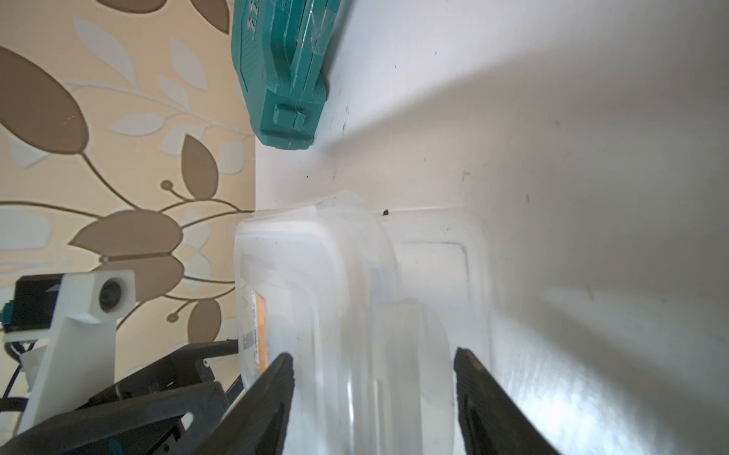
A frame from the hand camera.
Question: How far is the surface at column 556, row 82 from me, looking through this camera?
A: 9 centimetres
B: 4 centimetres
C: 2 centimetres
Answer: A

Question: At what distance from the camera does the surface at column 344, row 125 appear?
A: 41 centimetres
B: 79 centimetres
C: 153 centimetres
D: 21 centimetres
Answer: D

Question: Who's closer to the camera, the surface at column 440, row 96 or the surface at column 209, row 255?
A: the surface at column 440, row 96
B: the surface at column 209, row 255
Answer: A

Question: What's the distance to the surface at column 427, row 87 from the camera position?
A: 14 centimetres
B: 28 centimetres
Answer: A

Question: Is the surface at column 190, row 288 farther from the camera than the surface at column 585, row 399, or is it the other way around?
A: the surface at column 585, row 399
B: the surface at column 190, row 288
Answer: B

